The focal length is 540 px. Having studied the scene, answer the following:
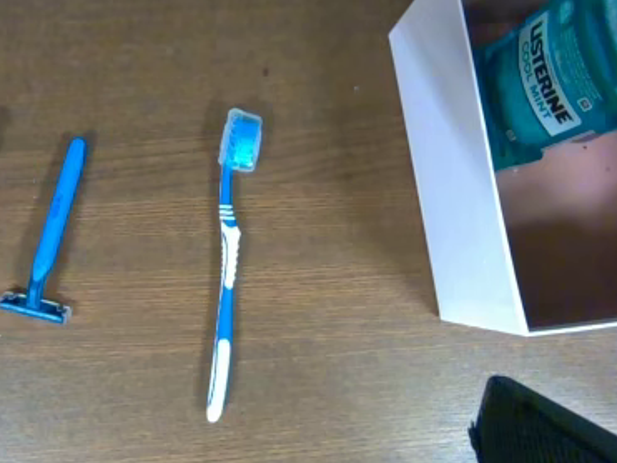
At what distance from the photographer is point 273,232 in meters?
0.343

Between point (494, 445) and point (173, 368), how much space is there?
0.849 feet

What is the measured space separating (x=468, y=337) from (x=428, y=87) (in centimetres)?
15.6

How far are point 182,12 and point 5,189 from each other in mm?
162

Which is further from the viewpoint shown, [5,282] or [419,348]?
[419,348]

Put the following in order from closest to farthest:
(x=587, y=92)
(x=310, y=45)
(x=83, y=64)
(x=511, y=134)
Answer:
1. (x=587, y=92)
2. (x=511, y=134)
3. (x=83, y=64)
4. (x=310, y=45)

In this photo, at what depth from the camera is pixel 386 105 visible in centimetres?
36.4

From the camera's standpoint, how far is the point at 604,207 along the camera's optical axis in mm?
382

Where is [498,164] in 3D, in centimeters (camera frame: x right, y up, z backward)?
(11.0, 4.0, -34.0)

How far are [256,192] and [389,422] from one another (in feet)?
0.536

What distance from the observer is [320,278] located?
346 millimetres

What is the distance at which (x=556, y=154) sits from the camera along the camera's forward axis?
0.380m

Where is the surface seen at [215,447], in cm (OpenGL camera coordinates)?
(-5.7, -13.1, -32.5)

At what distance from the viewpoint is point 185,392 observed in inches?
12.77

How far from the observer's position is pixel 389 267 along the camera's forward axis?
13.94 inches

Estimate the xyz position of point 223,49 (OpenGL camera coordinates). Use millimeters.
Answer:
(-56, 120, -348)

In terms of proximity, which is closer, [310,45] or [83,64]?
[83,64]

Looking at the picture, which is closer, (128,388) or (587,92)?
(587,92)

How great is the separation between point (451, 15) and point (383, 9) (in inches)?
3.65

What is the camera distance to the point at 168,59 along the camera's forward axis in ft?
1.118

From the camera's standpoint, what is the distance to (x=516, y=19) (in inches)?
14.89

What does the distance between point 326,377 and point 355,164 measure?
0.135m

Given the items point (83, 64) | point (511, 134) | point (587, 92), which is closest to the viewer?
point (587, 92)
